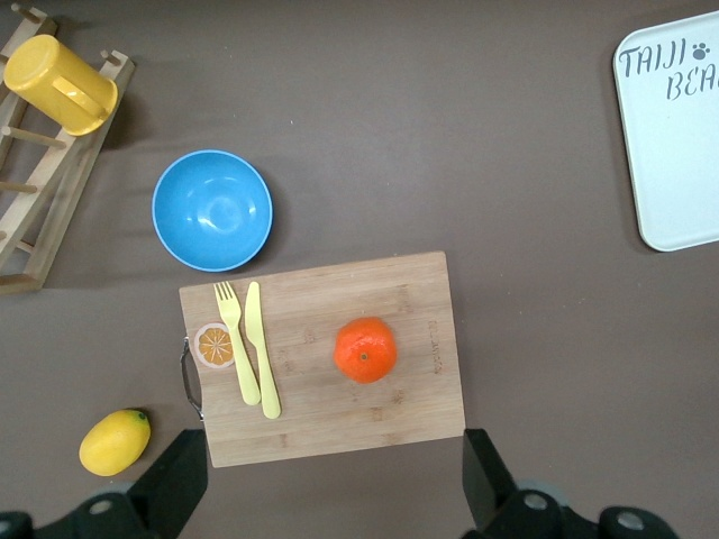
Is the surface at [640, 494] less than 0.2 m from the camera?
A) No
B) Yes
A
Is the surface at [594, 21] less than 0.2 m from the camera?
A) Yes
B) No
B
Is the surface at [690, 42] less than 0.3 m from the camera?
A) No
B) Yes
A
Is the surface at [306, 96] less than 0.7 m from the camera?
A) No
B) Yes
B
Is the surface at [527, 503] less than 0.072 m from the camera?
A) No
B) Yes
A
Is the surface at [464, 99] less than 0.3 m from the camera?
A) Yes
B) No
B
